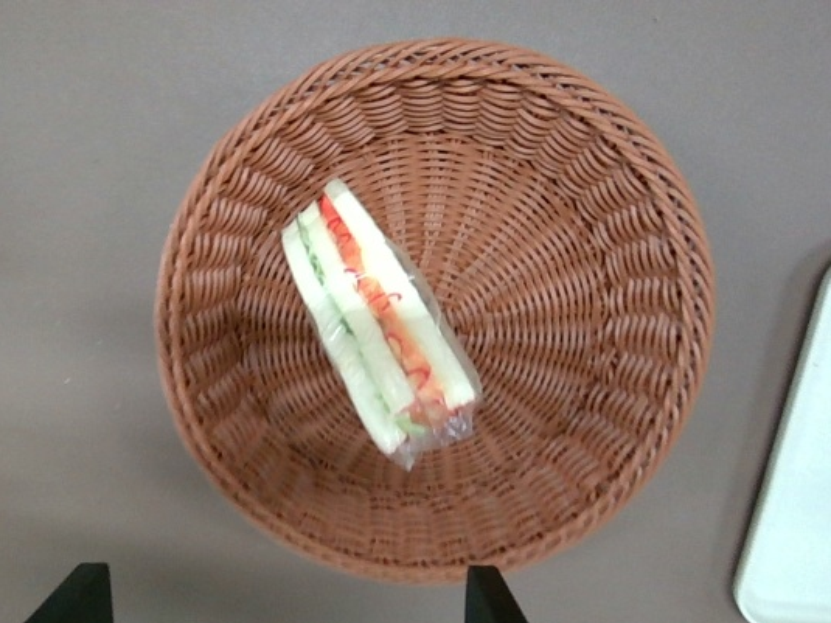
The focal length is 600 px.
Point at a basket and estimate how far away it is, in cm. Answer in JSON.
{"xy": [583, 309], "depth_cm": 35.2}
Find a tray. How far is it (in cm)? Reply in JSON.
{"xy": [791, 497], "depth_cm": 38.8}
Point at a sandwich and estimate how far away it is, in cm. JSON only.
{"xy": [378, 322], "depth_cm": 27.1}
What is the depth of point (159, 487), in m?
0.413
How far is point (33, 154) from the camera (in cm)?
35.7
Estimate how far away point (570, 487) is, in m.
0.356
